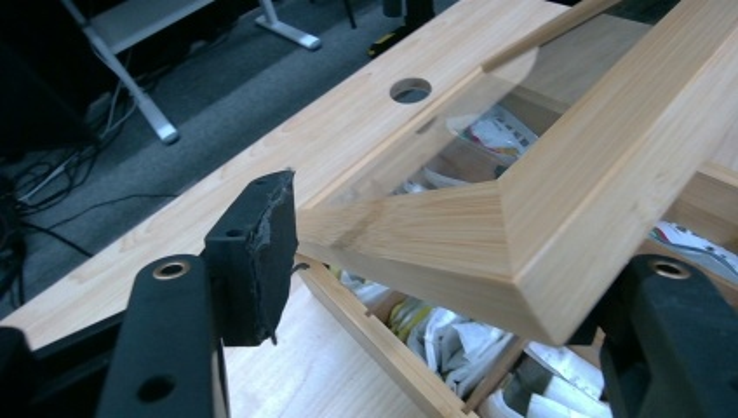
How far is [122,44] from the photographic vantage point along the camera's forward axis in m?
1.58

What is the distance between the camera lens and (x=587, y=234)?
6.5 centimetres

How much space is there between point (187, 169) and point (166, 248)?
1.20 meters

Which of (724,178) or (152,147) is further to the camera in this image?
(152,147)

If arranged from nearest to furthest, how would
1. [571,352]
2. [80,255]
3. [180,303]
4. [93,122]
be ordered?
1. [180,303]
2. [571,352]
3. [80,255]
4. [93,122]

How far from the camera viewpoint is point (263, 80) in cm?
172.3

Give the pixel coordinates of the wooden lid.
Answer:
(557, 201)

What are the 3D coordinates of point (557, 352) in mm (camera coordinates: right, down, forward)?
(103, 78, 204)

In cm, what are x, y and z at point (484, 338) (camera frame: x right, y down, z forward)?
(6.4, 7.2, 20.9)

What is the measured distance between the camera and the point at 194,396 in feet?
0.16

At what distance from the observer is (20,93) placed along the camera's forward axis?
4.072ft

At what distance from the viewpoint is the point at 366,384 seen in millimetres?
264

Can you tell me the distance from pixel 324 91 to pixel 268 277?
1604 mm

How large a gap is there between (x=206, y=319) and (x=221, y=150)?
60.65 inches

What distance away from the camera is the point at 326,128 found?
0.44m

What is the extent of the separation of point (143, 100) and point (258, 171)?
1626 mm

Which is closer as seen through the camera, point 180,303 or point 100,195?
point 180,303

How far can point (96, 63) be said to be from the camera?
1677mm
